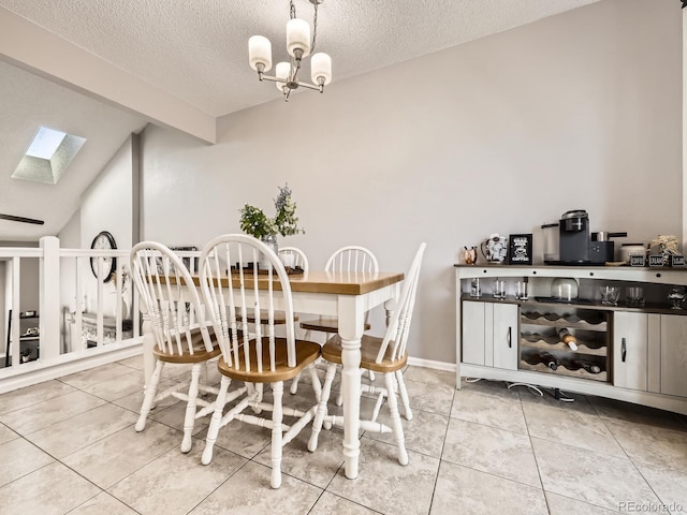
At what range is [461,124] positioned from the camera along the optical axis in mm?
2359

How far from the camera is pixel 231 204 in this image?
347 cm

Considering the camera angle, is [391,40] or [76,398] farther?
[391,40]

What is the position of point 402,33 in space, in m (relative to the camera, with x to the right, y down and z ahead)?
(0.45, -1.73, 2.25)

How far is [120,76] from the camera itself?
2633 mm

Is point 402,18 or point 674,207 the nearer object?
point 674,207

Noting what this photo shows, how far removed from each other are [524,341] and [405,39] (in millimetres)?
2422

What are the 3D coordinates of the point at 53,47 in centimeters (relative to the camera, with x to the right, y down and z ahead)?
(-221, -160, 221)

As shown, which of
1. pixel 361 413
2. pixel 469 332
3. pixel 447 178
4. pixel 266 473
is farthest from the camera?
pixel 447 178

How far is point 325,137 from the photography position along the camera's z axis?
9.50 feet

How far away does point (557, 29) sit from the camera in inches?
81.7

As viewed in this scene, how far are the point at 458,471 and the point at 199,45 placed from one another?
133 inches

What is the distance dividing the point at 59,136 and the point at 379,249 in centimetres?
443

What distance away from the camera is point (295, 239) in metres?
3.07

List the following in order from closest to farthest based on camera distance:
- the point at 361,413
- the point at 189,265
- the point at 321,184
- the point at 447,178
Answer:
1. the point at 361,413
2. the point at 447,178
3. the point at 321,184
4. the point at 189,265

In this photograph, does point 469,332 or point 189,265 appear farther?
point 189,265

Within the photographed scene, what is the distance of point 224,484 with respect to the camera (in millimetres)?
1195

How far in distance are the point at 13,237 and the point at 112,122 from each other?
2559 mm

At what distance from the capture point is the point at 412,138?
2518 mm

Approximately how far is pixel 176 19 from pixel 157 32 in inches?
9.9

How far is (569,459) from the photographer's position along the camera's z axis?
4.41ft

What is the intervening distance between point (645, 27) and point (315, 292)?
8.81ft

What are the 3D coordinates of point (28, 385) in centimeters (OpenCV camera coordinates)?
(-228, 93, 211)
